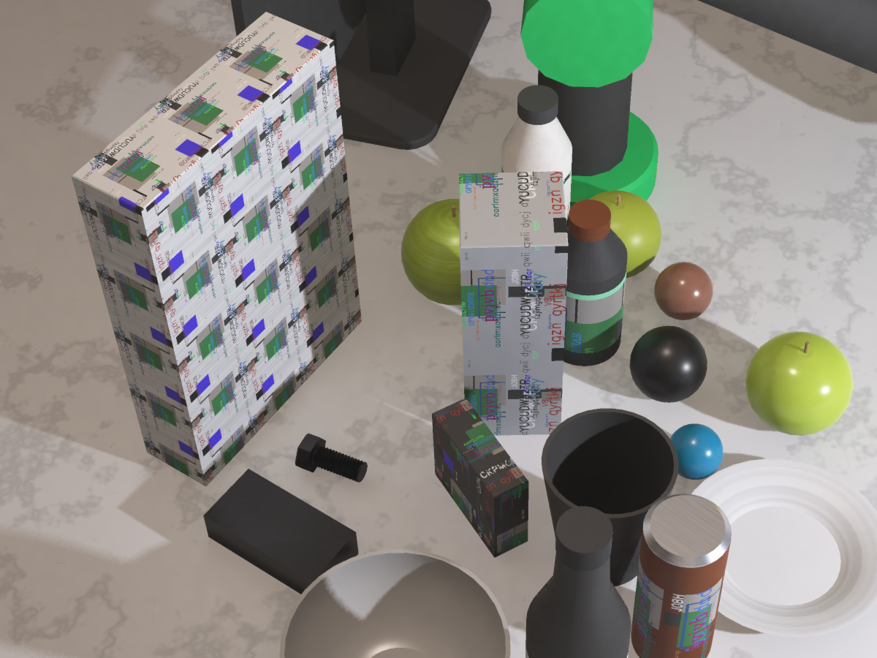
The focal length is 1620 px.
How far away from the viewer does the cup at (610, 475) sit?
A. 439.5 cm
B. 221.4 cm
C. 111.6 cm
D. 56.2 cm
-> C
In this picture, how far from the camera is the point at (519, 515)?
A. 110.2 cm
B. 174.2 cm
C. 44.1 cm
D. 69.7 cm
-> A
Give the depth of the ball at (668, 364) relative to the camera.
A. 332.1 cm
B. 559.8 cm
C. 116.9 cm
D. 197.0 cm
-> C
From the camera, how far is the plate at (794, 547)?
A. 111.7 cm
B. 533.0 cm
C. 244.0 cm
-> A
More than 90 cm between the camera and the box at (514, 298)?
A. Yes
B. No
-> A
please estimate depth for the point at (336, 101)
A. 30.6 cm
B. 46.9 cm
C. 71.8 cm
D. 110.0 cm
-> D
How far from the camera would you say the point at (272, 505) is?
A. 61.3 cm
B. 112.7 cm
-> B
